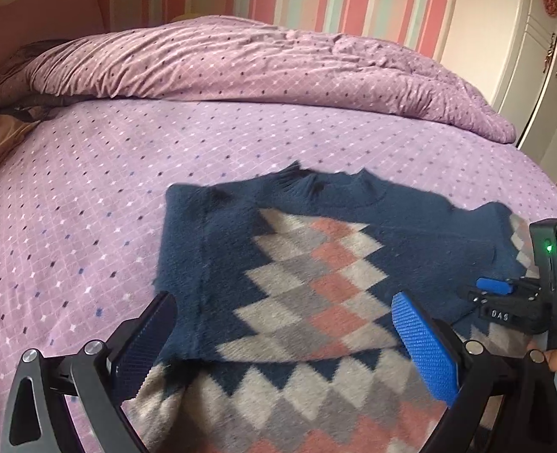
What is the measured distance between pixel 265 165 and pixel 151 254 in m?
0.224

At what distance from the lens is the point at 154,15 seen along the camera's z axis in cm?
104.8

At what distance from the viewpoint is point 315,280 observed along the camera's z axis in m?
0.257

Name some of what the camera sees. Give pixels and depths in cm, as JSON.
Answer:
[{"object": "sweater", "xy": [308, 270], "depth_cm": 26.5}]

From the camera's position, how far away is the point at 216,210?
283 mm

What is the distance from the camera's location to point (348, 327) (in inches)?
8.68

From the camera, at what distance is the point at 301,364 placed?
0.675ft

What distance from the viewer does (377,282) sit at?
0.270 metres

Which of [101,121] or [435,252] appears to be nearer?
[435,252]

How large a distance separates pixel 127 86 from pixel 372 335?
0.737 meters

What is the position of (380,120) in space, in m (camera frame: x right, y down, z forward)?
(0.265, -0.276, 0.611)

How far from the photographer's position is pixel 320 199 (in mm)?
352

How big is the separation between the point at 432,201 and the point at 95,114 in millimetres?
780

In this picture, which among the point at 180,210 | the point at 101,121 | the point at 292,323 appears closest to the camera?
the point at 292,323

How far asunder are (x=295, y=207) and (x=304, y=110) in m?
0.363

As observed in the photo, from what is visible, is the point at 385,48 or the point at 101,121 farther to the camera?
the point at 385,48

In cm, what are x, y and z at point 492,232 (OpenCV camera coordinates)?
(36.1, 1.3, 33.8)

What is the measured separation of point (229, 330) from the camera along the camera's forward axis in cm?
19.8
